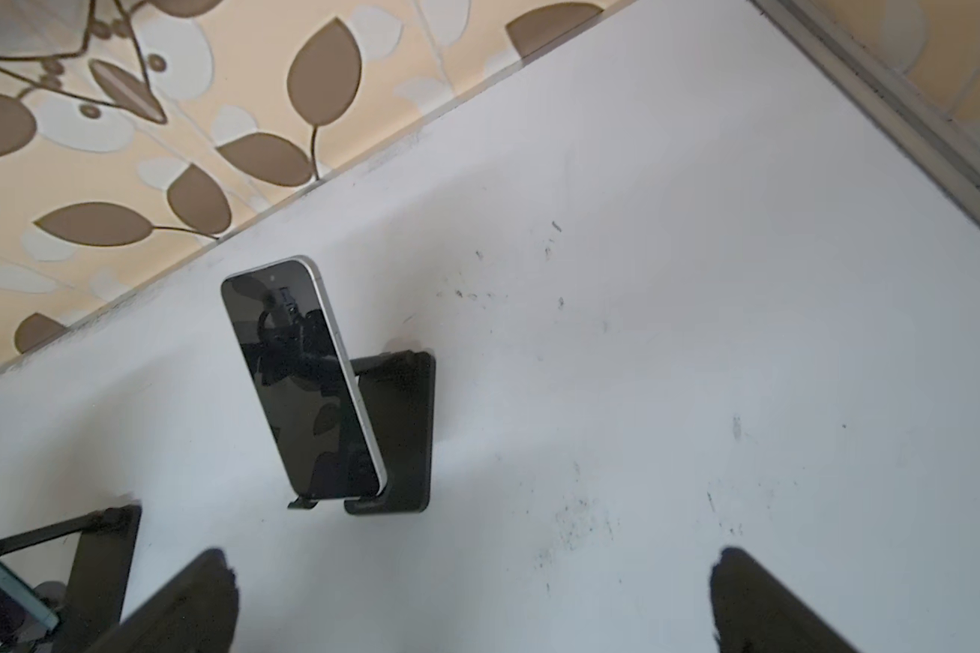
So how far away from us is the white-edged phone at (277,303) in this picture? It's 29.6 cm away.
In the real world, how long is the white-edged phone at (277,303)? I'd say 14.4 cm.
